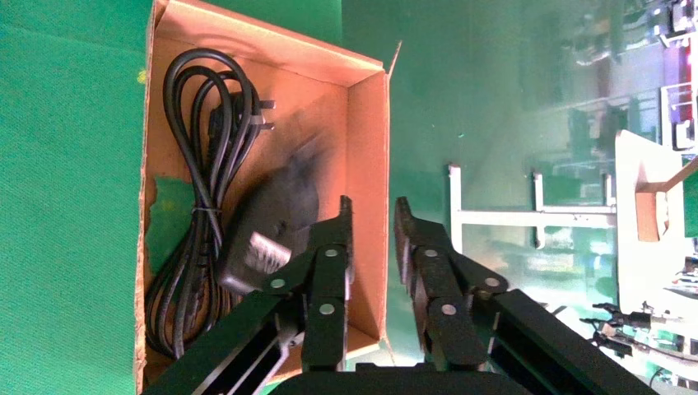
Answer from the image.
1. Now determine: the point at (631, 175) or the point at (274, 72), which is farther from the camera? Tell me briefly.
The more distant is the point at (631, 175).
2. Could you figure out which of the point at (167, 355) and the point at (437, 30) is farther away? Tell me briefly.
My answer is the point at (437, 30).
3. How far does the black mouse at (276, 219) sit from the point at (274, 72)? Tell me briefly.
~12.1 centimetres
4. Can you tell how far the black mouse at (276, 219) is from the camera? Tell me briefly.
The black mouse at (276, 219) sits about 27.2 centimetres away.
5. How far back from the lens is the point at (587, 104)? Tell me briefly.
Roughly 265.2 centimetres from the viewpoint.
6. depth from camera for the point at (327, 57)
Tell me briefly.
It's about 27.7 centimetres away.
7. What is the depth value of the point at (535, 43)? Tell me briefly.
Looks like 218.6 centimetres.
